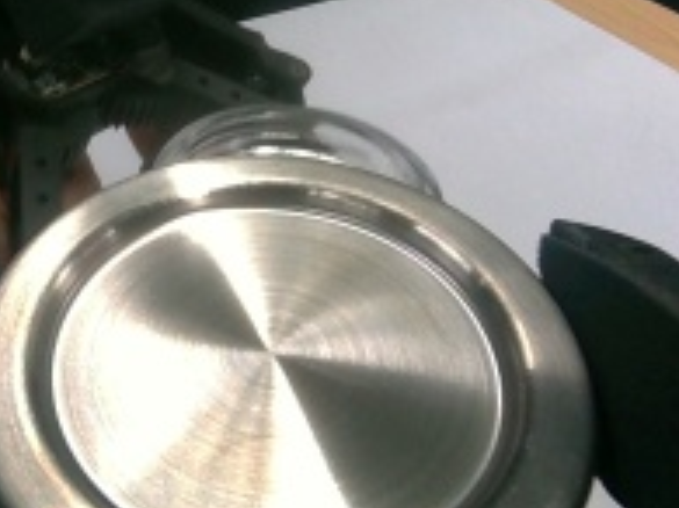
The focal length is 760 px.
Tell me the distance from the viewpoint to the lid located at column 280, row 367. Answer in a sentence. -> Relative to the camera, the lid located at column 280, row 367 sits at a depth of 8.1 centimeters.
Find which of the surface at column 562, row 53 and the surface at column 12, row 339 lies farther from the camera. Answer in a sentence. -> Between the surface at column 562, row 53 and the surface at column 12, row 339, the greater distance from the camera belongs to the surface at column 562, row 53.
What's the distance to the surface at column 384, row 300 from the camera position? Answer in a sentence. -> The surface at column 384, row 300 is at a depth of 8.8 centimeters.
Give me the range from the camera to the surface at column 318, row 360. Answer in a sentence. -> The distance between the lens and the surface at column 318, row 360 is 8.2 centimeters.
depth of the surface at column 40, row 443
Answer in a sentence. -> The camera sees the surface at column 40, row 443 at a depth of 7.0 centimeters.
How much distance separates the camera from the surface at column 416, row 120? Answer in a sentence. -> Along the camera's viewing axis, the surface at column 416, row 120 is 45.7 centimeters out.
